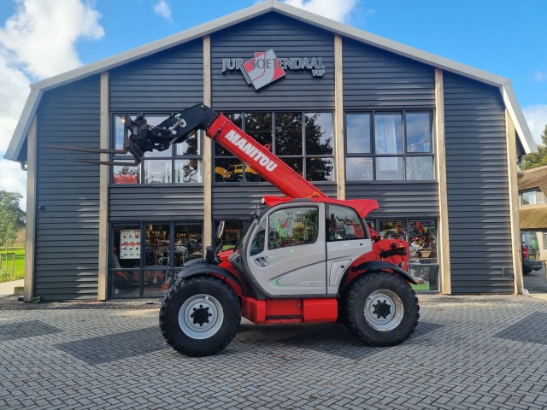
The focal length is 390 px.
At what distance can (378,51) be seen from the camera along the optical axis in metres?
11.1

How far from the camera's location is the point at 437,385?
14.6 feet

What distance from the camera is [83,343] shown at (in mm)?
6469

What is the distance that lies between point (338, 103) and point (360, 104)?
24.8 inches

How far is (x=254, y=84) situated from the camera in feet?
35.6

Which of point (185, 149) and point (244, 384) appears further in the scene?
point (185, 149)

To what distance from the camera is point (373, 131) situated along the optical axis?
1109cm

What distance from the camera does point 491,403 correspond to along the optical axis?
3.97 metres

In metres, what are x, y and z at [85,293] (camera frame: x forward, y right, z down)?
(10.38, -4.96, 2.33)

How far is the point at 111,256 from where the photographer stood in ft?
34.6

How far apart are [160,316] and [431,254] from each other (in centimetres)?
799

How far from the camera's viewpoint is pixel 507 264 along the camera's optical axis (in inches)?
421

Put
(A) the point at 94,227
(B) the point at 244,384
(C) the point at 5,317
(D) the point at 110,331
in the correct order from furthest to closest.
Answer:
(A) the point at 94,227, (C) the point at 5,317, (D) the point at 110,331, (B) the point at 244,384

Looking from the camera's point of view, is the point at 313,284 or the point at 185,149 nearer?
the point at 313,284

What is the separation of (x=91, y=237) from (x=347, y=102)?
7.86 metres

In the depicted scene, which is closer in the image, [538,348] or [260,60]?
[538,348]

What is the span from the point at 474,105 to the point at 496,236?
3.67 metres

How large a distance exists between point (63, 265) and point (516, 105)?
12786mm

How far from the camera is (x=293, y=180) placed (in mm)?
6863

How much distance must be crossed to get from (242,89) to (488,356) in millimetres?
8529

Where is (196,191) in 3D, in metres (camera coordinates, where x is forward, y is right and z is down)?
(10.69, -2.10, -0.36)

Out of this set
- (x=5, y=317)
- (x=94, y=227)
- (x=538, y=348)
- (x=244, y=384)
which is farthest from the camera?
(x=94, y=227)

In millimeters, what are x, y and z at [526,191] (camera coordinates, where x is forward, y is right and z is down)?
(30578, 19676, -1029)
